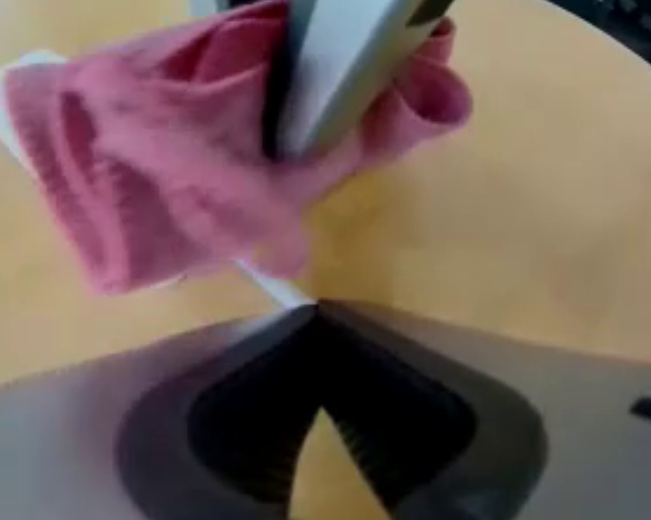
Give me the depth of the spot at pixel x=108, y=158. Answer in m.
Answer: 0.081m
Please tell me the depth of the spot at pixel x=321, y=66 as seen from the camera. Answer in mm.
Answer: 88mm
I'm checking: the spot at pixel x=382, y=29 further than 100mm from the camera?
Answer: nope
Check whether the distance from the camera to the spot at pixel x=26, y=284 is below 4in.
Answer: nope
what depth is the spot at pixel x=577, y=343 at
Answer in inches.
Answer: 5.6in
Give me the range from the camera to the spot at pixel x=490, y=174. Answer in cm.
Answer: 19.3cm
